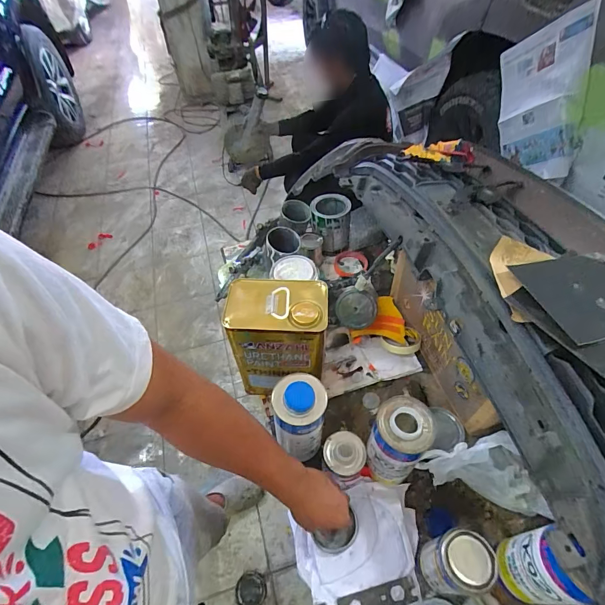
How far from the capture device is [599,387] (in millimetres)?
431

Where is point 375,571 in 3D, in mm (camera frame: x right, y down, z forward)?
(112, 413, 547)

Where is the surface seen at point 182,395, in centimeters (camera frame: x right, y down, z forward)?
(-12.5, 9.6, 37.1)

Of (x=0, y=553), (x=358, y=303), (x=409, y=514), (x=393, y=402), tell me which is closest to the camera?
(x=0, y=553)

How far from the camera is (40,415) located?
23.6 cm

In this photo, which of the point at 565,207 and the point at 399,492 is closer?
the point at 399,492

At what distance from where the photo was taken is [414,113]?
220.0cm

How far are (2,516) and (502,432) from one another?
695mm

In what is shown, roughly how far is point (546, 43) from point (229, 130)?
1.869 m

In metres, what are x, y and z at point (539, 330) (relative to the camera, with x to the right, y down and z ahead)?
(0.316, 0.037, 0.473)

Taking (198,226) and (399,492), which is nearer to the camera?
(399,492)

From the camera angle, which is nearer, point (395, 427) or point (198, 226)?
point (395, 427)

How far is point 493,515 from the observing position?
613 mm

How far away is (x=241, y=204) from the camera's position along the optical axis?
2.453 meters

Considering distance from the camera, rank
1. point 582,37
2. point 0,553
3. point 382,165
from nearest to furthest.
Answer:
point 0,553
point 382,165
point 582,37

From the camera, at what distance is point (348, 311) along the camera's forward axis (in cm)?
75.2

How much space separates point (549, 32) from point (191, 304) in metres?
1.967

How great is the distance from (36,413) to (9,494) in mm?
47

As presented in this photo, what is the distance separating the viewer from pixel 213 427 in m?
0.398

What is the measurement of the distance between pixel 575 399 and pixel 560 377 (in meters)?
0.030

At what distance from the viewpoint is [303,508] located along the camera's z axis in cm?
48.4

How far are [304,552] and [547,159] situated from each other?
163.1 cm

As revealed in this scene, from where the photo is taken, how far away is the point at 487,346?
51.5cm
